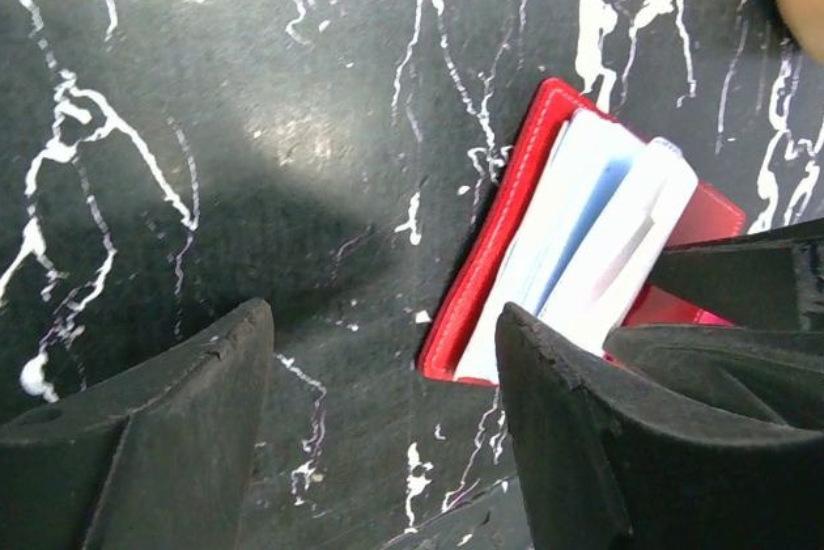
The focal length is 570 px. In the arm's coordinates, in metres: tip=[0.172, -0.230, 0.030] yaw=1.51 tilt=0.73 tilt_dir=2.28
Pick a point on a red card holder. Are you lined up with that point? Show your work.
Red card holder: at (713, 219)
Where the gripper would land if it went straight down: (349, 284)
Gap right in the picture: about 0.177 m
Gap up in the picture: about -0.013 m, after correcting for the viewing angle (in raw pixels, the point is above the landing spot)
Picture right, in the arm's axes = (cos(yaw), sin(yaw)) = (cos(1.51), sin(1.51)) = (0.061, 0.998)
Picture up, in the arm's axes = (-sin(yaw), cos(yaw)) = (-0.998, 0.061)
Move = gap right * picture right + gap up * picture up = 0.177 * (0.061, 0.998) + (-0.013) * (-0.998, 0.061) = (0.024, 0.176) m
Goal = tip + move = (0.172, -0.230) + (0.024, 0.176) = (0.196, -0.054) m
Length of the move = sqrt(0.024^2 + 0.176^2) = 0.178 m
Lined up (within 0.02 m)? 0.178 >= 0.02, so no
